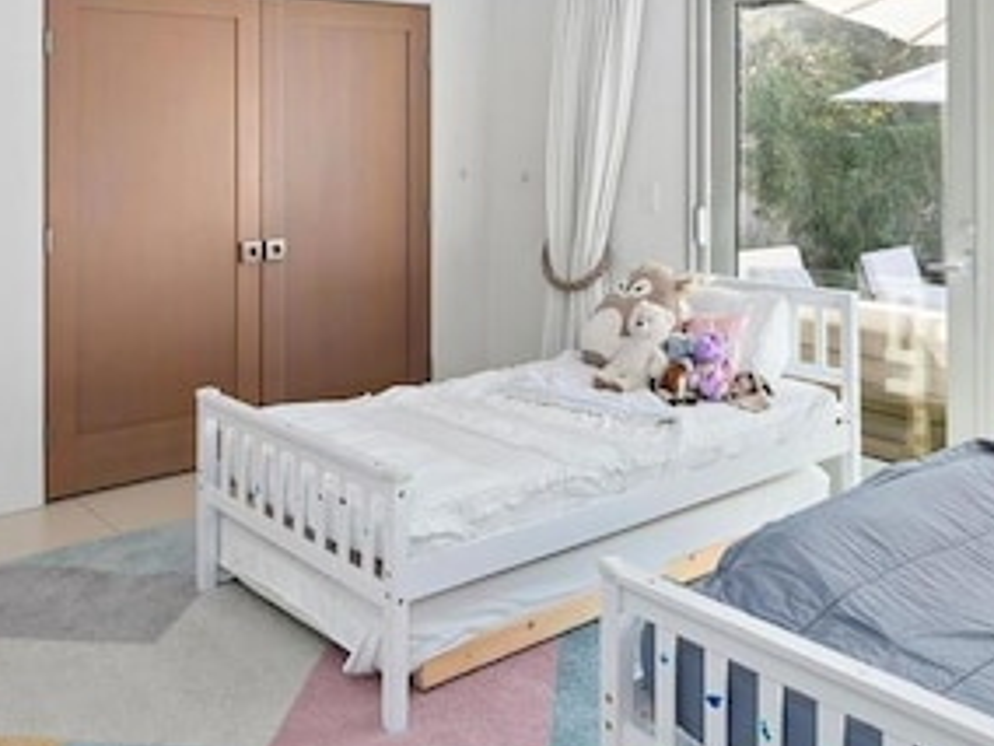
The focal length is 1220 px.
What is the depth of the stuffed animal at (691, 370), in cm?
413.3
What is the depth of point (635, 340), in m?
4.266
